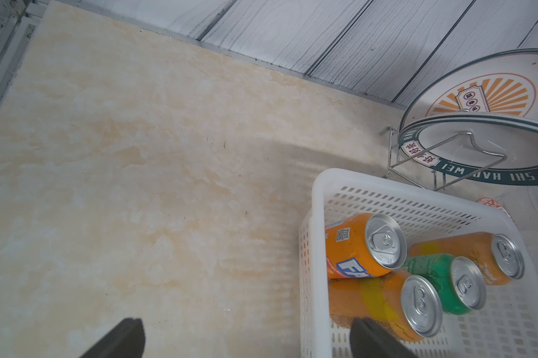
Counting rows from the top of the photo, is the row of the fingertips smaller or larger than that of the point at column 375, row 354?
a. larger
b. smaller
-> b
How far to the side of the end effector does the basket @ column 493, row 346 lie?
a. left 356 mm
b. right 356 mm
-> b
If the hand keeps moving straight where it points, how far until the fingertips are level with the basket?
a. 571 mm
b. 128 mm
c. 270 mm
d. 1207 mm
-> b
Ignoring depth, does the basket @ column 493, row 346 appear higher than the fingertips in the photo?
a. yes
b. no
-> b
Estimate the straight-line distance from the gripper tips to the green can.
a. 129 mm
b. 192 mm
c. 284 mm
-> c
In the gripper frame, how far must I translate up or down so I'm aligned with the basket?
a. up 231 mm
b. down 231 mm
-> b
